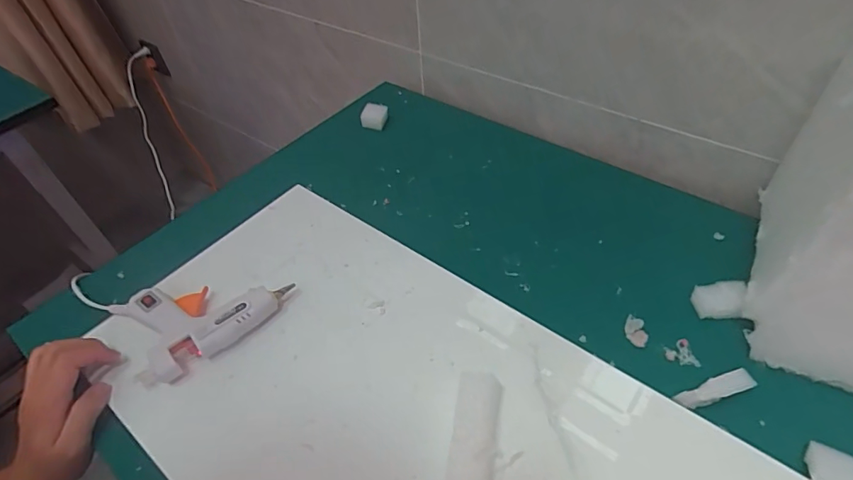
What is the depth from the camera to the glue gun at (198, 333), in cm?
46.8
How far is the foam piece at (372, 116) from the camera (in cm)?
70.3
